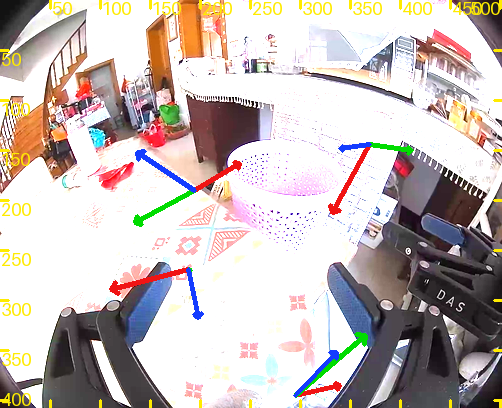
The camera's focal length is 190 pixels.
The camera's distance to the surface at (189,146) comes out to 225.8 centimetres.
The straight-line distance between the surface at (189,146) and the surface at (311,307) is 241.4 centimetres.
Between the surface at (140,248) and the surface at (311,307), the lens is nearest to the surface at (311,307).
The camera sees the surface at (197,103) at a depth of 138.2 centimetres.
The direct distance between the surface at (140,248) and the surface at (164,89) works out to 394.5 centimetres.
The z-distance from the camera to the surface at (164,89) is 296.7 centimetres.
